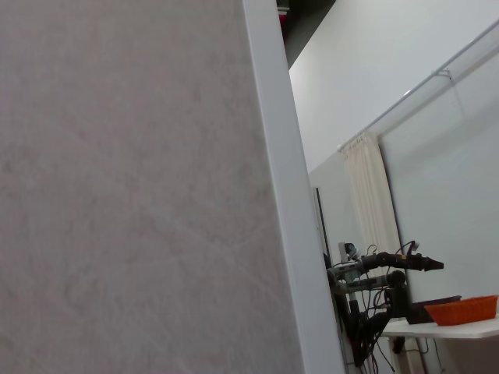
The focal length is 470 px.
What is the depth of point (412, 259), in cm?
170.0
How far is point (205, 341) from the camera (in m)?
0.630
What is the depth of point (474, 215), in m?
2.108
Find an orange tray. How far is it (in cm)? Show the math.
Location: (473, 309)
Edge pixels: (461, 301), (465, 322)
Apparent size = sqrt((465 - 461)**2 + (322 - 301)**2) = 21 px
Physical size ~ 8.3 cm
Distance from the camera = focal length * physical size / apparent size = 470 * 8.3 / 21 = 185.8 cm
